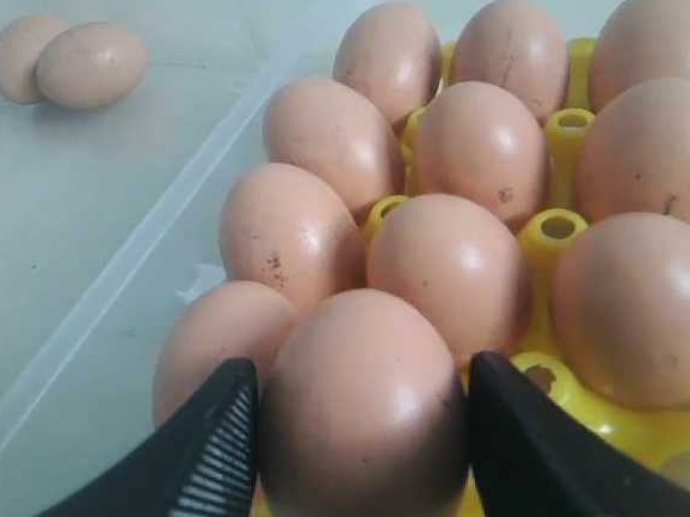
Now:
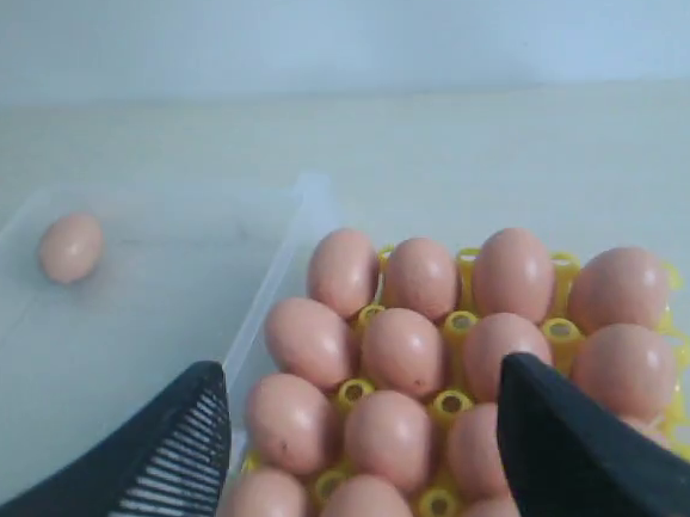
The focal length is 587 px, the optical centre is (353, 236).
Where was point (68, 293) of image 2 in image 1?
[29, 119]
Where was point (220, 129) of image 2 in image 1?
out of view
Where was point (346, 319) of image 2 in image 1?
[390, 122]
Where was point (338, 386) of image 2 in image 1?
[371, 204]
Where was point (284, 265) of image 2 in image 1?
[302, 49]
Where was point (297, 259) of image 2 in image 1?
[322, 49]
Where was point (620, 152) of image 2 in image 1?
out of view
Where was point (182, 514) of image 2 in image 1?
on the gripper
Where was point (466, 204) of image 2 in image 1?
[560, 30]
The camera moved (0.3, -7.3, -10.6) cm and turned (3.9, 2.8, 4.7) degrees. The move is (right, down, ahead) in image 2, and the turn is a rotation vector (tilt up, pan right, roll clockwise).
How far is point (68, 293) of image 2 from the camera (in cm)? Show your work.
Same point in image 1: (29, 119)
Lens distortion: small
Corrected for the turn = (29, 119) rotated by (-3.9, -2.8, -4.7) degrees = (-13, 186)
Shift in y = 186 − 293 = -107 px
Pixels from centre = 186 − 236 = -50 px
Depth = (focal length × move down − pixels from centre × move ahead) / shift = (587 × (-7.3) − (-50) × (-10.6)) / (-107) = (-4285.1 − 530) / (-107) = -4815.1 / (-107) = 45.0 cm
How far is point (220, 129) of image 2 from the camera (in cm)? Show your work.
Same point in image 1: out of view, so can't triangulate
Estimated depth ≈ 57.9 cm
